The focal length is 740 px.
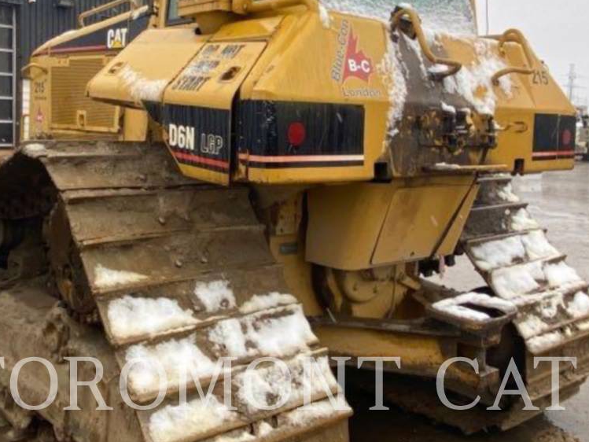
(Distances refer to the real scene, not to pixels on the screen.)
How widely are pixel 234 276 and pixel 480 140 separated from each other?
1.17 meters

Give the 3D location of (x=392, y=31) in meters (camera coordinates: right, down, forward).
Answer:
(0.38, -0.75, 2.91)

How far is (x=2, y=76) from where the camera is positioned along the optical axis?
17.6 metres

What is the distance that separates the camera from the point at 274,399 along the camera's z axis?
2524 mm

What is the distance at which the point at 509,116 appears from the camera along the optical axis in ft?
11.0

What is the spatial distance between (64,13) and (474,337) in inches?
688

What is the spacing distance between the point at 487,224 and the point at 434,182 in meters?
1.21

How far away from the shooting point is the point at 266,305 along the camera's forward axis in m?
2.77

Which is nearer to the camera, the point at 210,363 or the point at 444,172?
the point at 210,363

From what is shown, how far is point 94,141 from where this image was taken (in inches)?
125

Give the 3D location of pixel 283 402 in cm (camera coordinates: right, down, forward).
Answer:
(-4, 60, 253)

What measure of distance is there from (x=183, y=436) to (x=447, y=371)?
1.55m

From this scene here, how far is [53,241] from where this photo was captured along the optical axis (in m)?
2.97

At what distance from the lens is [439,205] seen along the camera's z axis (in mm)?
3419

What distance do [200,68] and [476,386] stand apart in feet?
6.21

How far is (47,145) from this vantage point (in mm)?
2933

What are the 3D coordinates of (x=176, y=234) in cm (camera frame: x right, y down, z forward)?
(-45, 5, 278)

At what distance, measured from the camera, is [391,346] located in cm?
343

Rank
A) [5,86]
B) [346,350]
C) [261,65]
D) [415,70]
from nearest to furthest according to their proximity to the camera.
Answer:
[261,65] → [415,70] → [346,350] → [5,86]

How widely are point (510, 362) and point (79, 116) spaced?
10.0ft

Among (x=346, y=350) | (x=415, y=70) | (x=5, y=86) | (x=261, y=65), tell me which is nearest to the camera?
(x=261, y=65)

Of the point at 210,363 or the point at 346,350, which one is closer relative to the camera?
the point at 210,363

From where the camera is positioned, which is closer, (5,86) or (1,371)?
(1,371)
